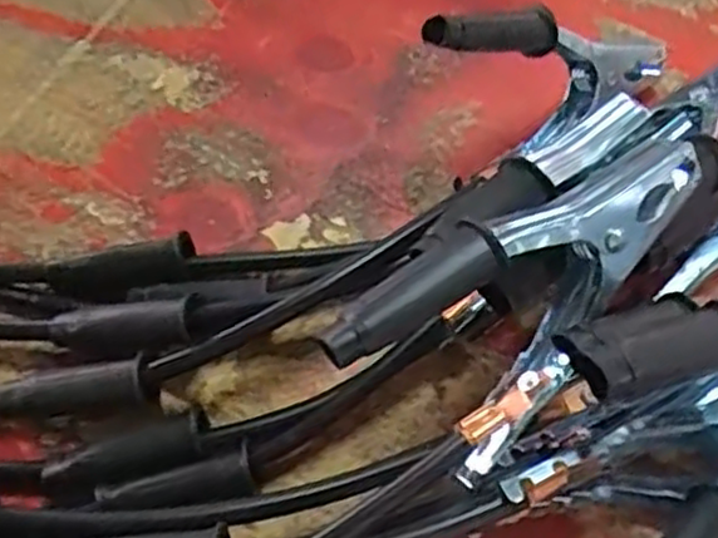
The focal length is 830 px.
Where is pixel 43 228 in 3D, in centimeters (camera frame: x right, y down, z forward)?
(-14.7, -1.9, 39.6)

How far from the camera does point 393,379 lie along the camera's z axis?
13.53 inches

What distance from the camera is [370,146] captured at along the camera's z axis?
41.1 cm

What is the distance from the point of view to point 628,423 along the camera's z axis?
278 millimetres

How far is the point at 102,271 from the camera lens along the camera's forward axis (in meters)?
0.364

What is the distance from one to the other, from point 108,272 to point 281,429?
10.5 centimetres

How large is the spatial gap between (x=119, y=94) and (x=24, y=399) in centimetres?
17.1

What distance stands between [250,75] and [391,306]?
0.758ft

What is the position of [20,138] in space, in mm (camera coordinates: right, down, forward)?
(-168, -65, 420)

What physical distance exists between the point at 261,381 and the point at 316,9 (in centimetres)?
21.9

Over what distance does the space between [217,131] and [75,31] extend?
0.105m

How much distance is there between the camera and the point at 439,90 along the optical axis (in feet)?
1.396

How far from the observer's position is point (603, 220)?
10.64 inches

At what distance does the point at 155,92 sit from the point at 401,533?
26.8cm

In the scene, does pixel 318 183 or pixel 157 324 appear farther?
pixel 318 183

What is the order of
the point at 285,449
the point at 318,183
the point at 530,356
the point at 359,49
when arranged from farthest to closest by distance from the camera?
the point at 359,49, the point at 318,183, the point at 285,449, the point at 530,356

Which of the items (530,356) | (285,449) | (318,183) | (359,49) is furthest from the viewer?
(359,49)

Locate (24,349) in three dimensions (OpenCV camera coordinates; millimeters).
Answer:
(-142, 34, 363)

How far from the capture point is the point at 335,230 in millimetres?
388

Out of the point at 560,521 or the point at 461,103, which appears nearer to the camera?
the point at 560,521

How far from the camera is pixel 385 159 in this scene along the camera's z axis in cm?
40.7

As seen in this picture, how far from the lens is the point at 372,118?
41.9 centimetres
